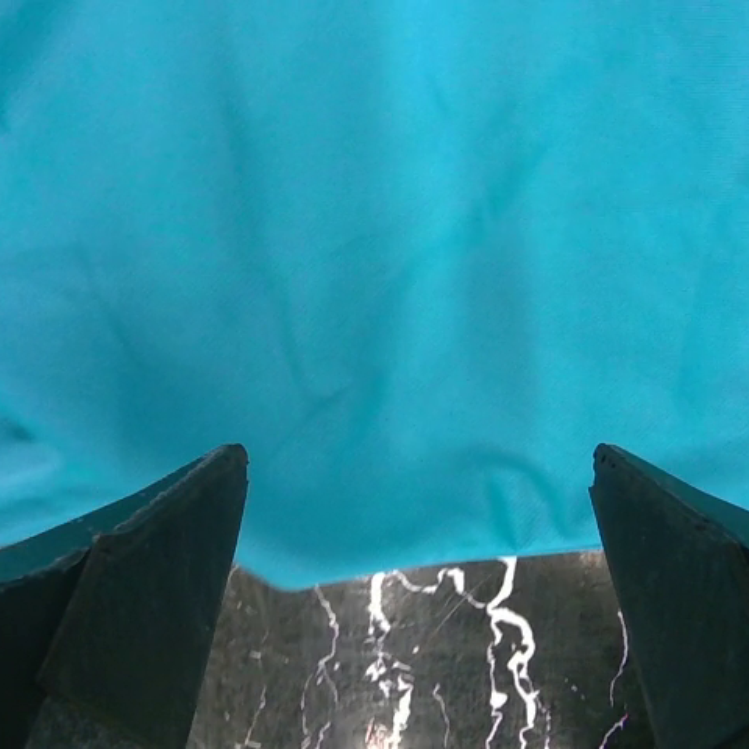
**Question:** How far is it, along the gripper's heading, from the fingertips to the cloth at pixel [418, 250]?
A. 9.1 centimeters B. 14.0 centimeters
**Answer:** A.

